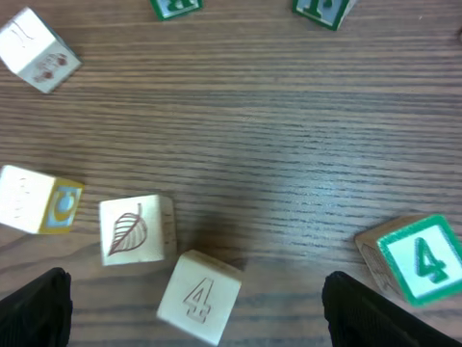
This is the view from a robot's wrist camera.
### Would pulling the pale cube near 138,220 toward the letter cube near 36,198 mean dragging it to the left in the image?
Yes

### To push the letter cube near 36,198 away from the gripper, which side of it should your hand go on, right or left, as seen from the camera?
Right

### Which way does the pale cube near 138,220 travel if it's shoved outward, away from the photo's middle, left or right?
Left

